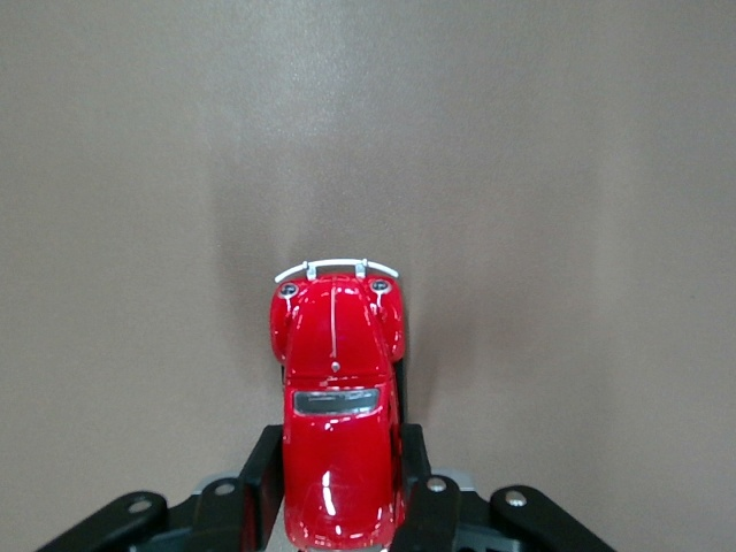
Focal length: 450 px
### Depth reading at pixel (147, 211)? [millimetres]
163mm

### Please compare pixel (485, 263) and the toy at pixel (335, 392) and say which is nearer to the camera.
The toy at pixel (335, 392)

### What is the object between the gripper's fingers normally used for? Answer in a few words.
Playing with or collecting

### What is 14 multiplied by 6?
14 multiplied by 6 is 84.

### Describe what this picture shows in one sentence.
A small red toy car with a pale bumper is held between two black gripper fingers above a plain greyish-beige surface.

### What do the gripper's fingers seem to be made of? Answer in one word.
Plastic

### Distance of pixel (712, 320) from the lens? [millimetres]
163mm

